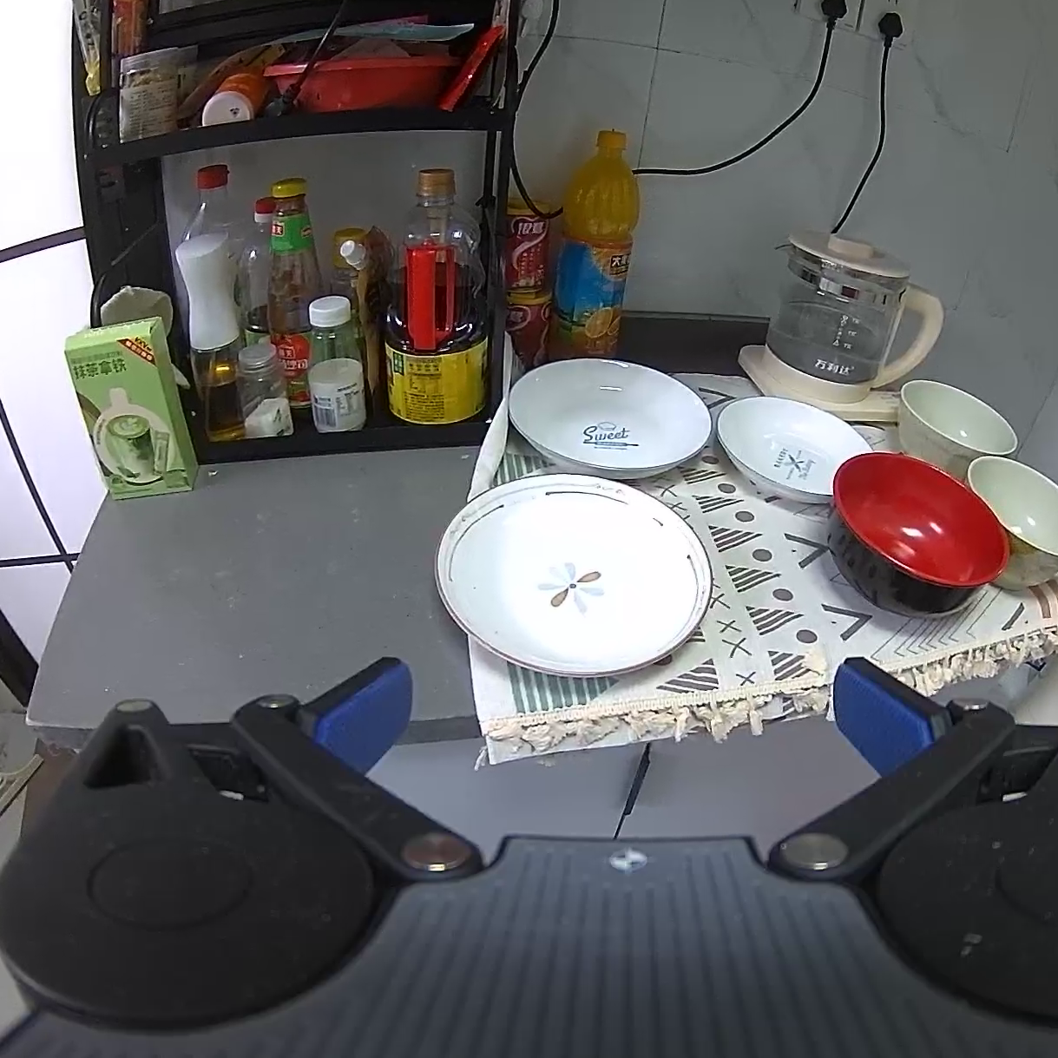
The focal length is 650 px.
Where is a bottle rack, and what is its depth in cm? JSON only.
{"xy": [133, 174], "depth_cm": 44.4}
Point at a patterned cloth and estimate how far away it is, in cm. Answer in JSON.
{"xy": [784, 621], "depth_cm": 48.8}
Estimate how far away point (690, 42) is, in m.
0.583
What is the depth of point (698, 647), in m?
0.454
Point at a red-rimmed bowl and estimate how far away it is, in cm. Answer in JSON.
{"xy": [918, 542], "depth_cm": 54.9}
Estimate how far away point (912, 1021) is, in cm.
3.5
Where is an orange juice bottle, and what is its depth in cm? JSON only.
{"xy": [600, 198], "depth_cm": 61.2}
